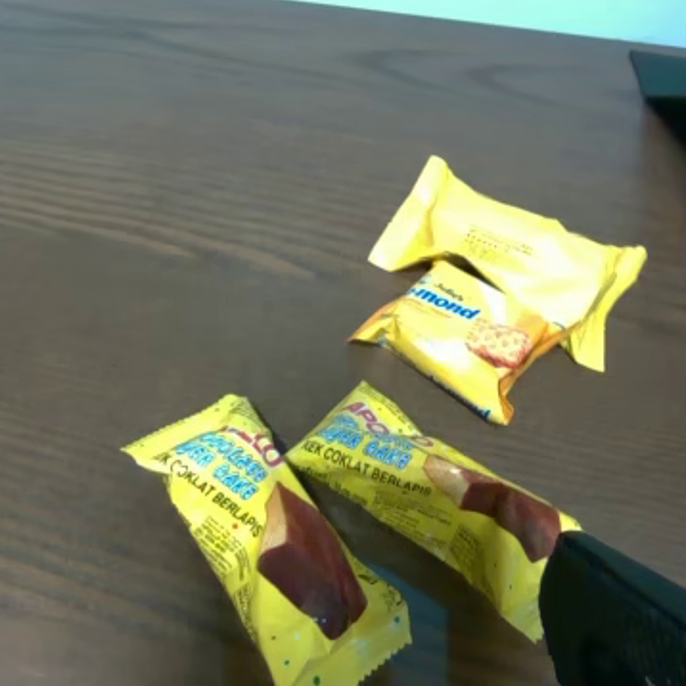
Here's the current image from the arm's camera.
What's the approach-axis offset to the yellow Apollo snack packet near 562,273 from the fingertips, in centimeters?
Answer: 19.4 cm forward.
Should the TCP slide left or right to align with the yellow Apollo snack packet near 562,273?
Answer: Easy: right.
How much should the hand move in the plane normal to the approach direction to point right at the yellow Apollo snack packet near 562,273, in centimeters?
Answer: Shift 13.9 cm right and 2.3 cm down.
